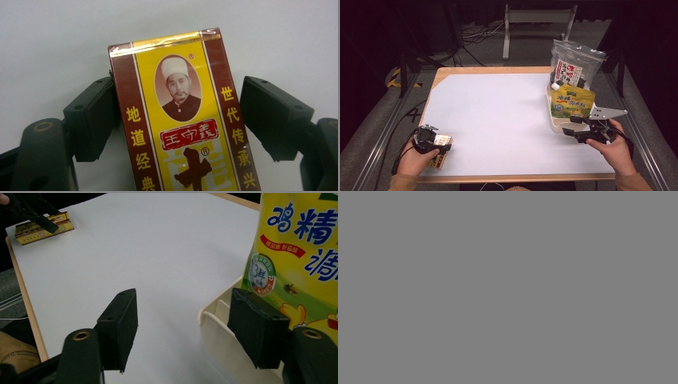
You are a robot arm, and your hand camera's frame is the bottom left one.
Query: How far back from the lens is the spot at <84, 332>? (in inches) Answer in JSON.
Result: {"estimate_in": 2.6}
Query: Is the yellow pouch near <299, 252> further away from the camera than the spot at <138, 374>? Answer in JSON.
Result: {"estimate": false}
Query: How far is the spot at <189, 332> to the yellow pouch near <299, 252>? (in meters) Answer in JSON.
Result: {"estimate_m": 0.151}
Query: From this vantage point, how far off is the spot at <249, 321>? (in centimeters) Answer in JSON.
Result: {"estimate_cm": 8.1}
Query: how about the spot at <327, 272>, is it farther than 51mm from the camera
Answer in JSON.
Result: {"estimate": true}
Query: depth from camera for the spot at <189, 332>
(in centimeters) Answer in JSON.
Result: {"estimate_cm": 23.2}
